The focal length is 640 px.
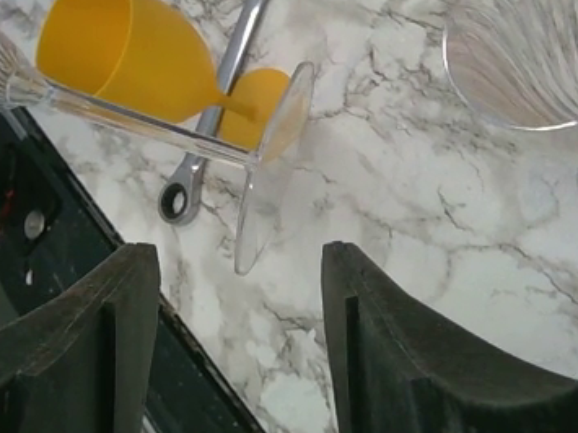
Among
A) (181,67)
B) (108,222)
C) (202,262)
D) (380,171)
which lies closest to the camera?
(181,67)

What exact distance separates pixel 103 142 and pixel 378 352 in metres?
0.533

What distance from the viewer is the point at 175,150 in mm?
524

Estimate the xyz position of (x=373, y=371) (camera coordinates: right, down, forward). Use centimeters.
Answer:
(1.1, 1.9, 8.2)

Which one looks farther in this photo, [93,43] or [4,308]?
[4,308]

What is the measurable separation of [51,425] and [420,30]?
0.386 meters

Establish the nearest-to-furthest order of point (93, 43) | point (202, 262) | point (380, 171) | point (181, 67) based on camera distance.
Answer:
point (181, 67)
point (93, 43)
point (380, 171)
point (202, 262)

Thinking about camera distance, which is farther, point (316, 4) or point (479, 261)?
point (316, 4)

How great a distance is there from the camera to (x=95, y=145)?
1.920ft

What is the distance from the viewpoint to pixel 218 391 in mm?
467

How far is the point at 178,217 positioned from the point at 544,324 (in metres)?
0.274

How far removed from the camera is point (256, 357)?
450 mm

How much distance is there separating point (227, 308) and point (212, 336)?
24mm

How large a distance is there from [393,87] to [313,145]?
6.9 cm

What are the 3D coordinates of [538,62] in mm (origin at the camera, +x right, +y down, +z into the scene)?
(76, -47, 194)

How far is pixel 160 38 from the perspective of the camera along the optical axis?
338 mm

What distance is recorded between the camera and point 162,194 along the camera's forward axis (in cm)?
50.9

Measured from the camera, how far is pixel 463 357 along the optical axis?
0.081 metres

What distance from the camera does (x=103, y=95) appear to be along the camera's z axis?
32.7 centimetres

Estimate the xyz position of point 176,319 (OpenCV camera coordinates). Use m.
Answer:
(-0.087, 0.080, 0.500)

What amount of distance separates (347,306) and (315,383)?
13.05 inches

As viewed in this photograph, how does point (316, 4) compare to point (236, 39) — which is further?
point (236, 39)

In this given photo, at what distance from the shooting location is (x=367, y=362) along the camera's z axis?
0.086 metres
